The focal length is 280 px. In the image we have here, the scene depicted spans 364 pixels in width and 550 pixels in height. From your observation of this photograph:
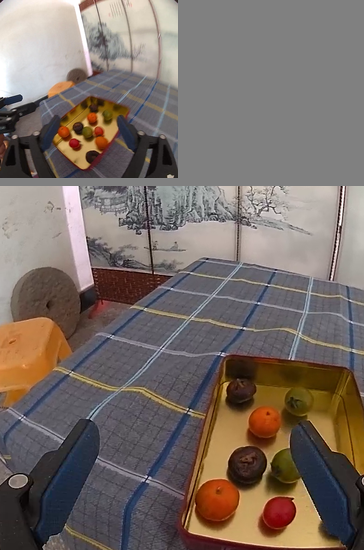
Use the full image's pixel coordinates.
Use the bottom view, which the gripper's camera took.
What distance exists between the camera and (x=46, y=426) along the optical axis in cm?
33.4

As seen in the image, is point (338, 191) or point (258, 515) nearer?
point (258, 515)

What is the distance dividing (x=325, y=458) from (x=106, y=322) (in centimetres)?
180.8

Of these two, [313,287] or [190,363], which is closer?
[190,363]

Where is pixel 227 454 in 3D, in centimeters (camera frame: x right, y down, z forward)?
(4.9, 9.7, 30.2)

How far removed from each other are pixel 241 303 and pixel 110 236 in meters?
1.272

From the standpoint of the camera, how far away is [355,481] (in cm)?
7.2

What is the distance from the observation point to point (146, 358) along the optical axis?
1.465ft

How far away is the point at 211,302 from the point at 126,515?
17.91 inches

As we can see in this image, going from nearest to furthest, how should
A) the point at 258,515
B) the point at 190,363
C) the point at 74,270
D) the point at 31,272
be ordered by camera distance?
the point at 258,515 → the point at 190,363 → the point at 31,272 → the point at 74,270

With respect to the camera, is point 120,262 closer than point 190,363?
No

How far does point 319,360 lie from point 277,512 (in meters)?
0.279

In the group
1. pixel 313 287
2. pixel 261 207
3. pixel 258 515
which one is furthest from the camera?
pixel 261 207

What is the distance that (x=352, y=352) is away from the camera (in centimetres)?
42.4

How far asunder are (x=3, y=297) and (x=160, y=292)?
1.186 meters

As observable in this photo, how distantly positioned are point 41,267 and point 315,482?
1.770 metres

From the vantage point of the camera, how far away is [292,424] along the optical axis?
0.325 metres

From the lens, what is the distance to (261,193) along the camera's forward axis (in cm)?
98.6

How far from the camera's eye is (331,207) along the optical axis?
2.594ft

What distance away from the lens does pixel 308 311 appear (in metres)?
0.540

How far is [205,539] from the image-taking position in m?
0.189

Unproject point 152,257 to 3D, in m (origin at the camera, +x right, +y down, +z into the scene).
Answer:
(-0.170, -0.613, 1.488)

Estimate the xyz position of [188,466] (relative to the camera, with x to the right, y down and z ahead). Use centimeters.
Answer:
(0.6, 10.7, 29.3)
